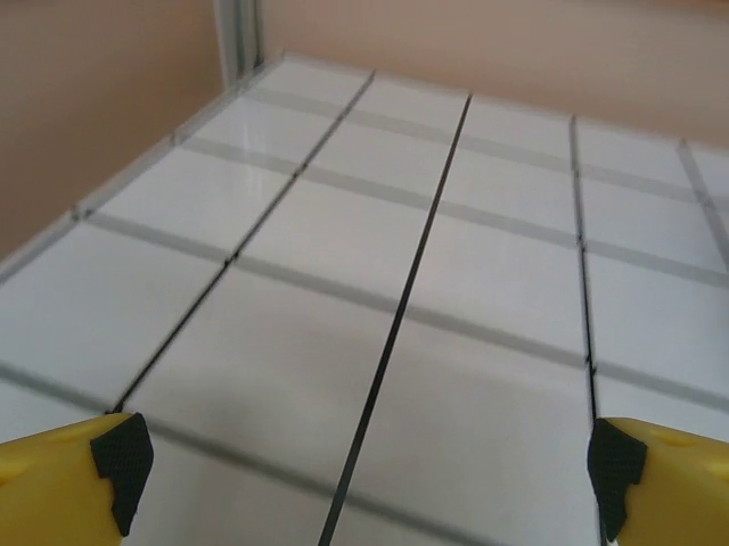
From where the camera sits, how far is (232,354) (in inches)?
8.39

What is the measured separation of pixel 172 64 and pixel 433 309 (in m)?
0.31

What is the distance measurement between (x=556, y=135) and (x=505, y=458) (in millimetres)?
322

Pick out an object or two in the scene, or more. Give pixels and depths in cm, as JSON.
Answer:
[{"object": "tan wall", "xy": [114, 68], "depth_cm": 32.3}]

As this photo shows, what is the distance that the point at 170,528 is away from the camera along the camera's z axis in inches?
6.26

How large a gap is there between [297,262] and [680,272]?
243 millimetres

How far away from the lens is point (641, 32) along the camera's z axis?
392 millimetres

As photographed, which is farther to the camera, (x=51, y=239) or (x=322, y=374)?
(x=51, y=239)

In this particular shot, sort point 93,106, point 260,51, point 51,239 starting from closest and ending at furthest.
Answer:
point 51,239, point 93,106, point 260,51

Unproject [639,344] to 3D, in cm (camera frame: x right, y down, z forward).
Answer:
(14.9, 3.7, 24.0)

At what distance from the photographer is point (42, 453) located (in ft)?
0.24

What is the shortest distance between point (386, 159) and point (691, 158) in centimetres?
28.2

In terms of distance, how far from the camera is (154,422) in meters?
0.19

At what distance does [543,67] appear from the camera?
0.43 meters

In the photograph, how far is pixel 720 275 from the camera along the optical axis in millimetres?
287

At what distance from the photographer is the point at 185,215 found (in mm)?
282

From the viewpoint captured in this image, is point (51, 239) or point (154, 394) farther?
point (51, 239)

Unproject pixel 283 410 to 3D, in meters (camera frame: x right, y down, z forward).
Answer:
(-0.034, 0.058, 0.195)
